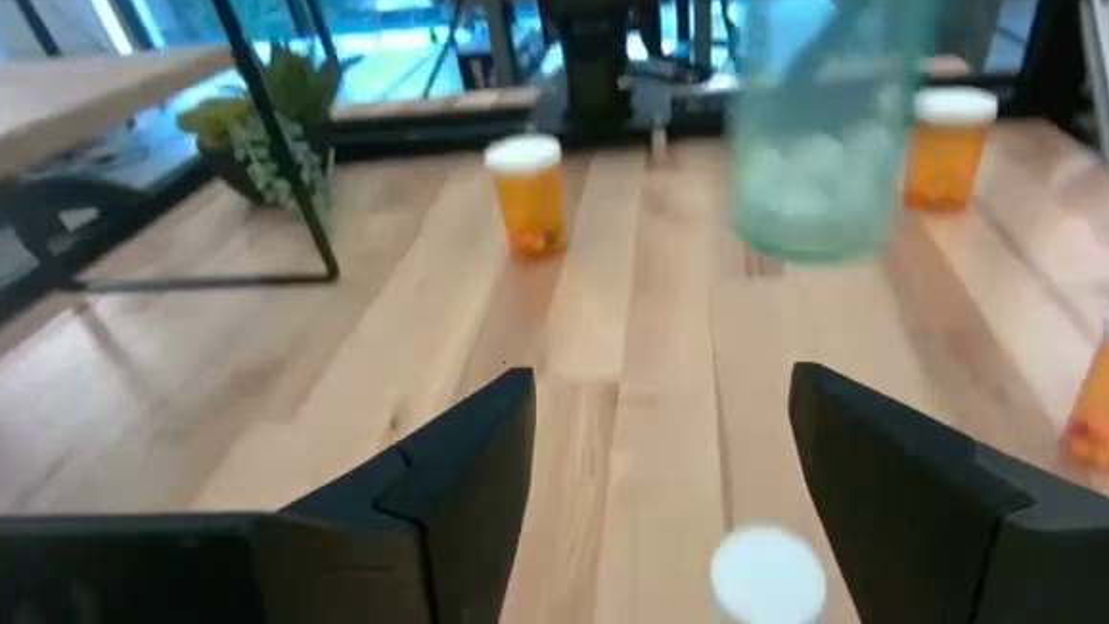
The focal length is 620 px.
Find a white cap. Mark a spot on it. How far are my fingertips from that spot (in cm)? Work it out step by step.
Where the fingertips would meet: at (661, 393), depth ~ 11.0 cm
White cap: at (770, 586), depth ~ 14.0 cm
Ahead = object depth - fingertip depth = 14.0 - 11.0 = 3.0 cm
Right of the fingertips ~ 2.8 cm
Down from the fingertips ~ 5.0 cm
Distance = sqrt(ahead**2 + right**2 + down**2) = sqrt(3.0**2 + 2.8**2 + 5.0**2) = 6.5 cm
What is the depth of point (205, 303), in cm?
38.9
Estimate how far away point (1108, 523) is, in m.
0.052
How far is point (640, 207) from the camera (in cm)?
43.7
